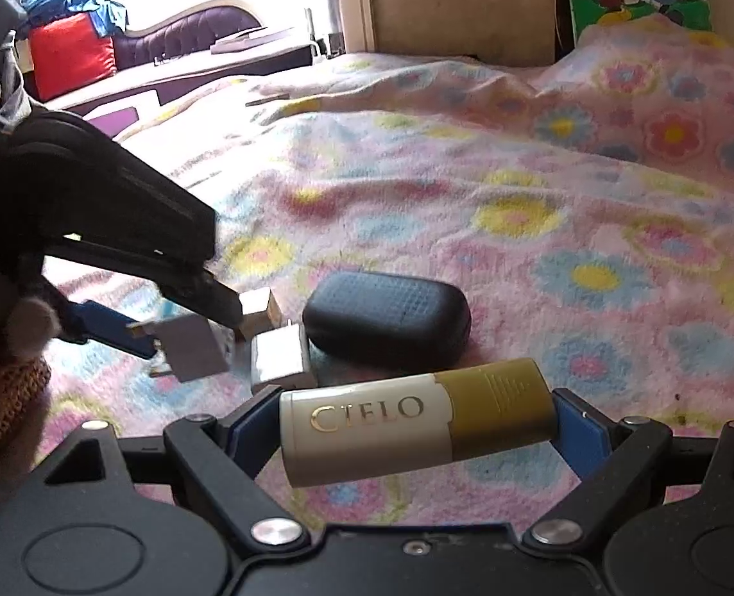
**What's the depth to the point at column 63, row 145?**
11.2 centimetres

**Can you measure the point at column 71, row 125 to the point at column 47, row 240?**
4.3 centimetres

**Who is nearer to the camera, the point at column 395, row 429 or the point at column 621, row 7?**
the point at column 395, row 429

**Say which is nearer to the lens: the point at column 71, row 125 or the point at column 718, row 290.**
the point at column 71, row 125

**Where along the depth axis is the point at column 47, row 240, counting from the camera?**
13.6 centimetres

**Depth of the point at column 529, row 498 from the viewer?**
16.7 centimetres

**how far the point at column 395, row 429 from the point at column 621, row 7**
76.7 centimetres

